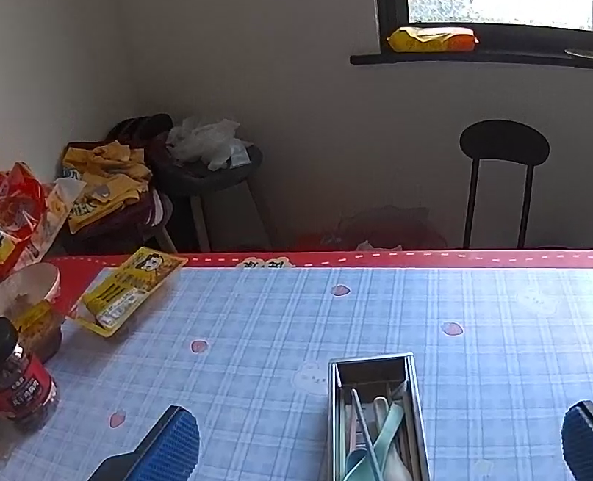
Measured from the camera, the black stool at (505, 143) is 42.7 in away.
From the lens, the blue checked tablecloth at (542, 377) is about 18.0 in away.
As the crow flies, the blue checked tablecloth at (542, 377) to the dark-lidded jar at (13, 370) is 26.5 in.
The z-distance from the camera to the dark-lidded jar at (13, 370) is 19.7 in.
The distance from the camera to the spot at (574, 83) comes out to 43.1 in.
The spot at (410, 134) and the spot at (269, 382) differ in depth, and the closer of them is the spot at (269, 382).
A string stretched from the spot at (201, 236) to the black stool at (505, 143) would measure 36.9 in.
